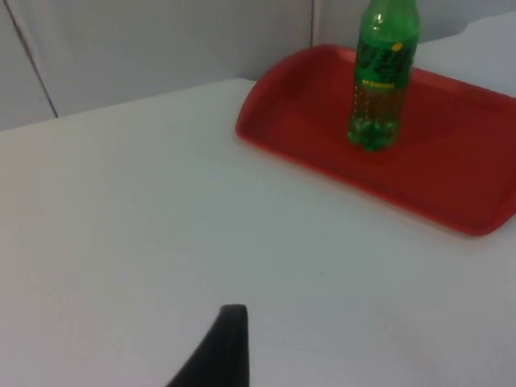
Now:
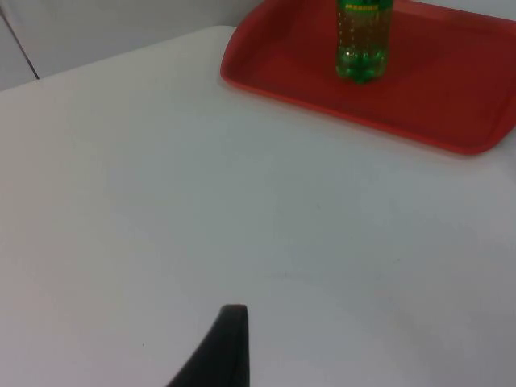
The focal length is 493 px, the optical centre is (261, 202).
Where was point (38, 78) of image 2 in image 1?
[56, 117]
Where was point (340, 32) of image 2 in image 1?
[355, 102]
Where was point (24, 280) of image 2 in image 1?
[28, 328]
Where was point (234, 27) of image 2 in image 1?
[253, 82]
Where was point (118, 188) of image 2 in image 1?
[128, 238]
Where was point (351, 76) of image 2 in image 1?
[362, 144]
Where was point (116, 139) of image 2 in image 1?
[129, 186]
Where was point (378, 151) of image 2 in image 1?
[384, 223]
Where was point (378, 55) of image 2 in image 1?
[390, 125]
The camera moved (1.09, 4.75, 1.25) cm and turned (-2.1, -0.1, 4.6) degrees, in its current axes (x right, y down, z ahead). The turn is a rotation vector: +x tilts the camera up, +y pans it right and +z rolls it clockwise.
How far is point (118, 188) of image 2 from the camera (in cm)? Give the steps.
In image 1: (128, 238)
Lens distortion: small
With the camera's turn undone = (128, 238) rotated by (2.1, 0.1, -4.6) degrees = (132, 230)
Parallax in y = 230 - 188 = 42 px
Pixels from centre = 230 - 202 = 28 px
Depth = (focal length · move down - pixels from centre · move ahead) / parallax = (493 · 4.75 - 28 · 1.25) / 42 = (2341.75 - 35) / 42 = 2306.75 / 42 = 54.9 cm
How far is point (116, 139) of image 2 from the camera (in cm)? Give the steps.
In image 1: (129, 186)
Lens distortion: small
With the camera's turn undone = (129, 186) rotated by (2.1, 0.1, -4.6) degrees = (128, 179)
Parallax in y = 179 - 139 = 40 px
Pixels from centre = 179 - 202 = -23 px
Depth = (focal length · move down - pixels from centre · move ahead) / parallax = (493 · 4.75 - (-23) · 1.25) / 40 = (2341.75 - (-28.75)) / 40 = 2370.5 / 40 = 59.3 cm
